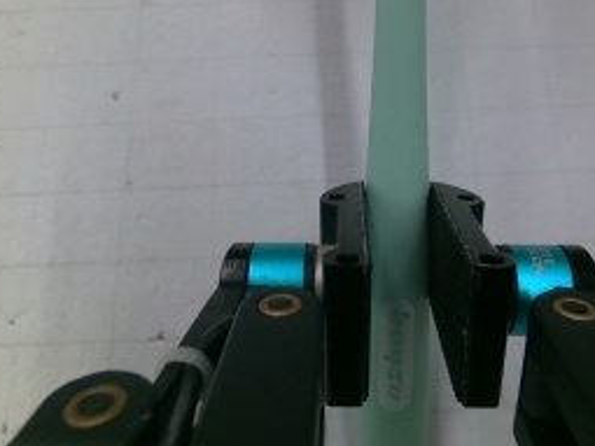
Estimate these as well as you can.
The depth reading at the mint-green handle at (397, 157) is 3.5 in.
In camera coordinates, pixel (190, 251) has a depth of 5.3 in.
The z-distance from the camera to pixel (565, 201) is 5.1 in.
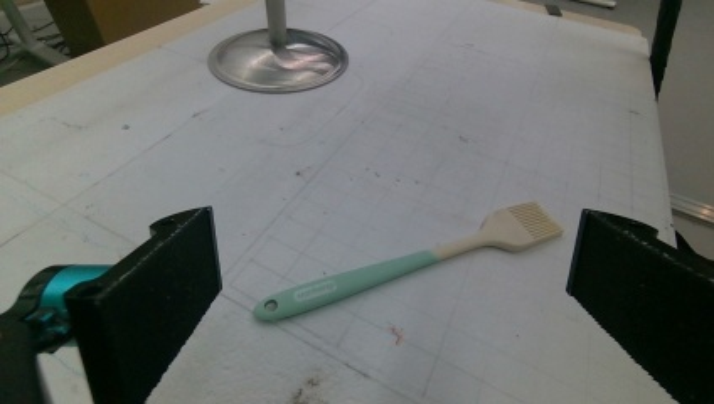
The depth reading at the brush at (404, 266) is 8.7 in.
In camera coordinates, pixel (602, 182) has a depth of 11.4 in.
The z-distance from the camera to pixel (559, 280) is 8.8 in.
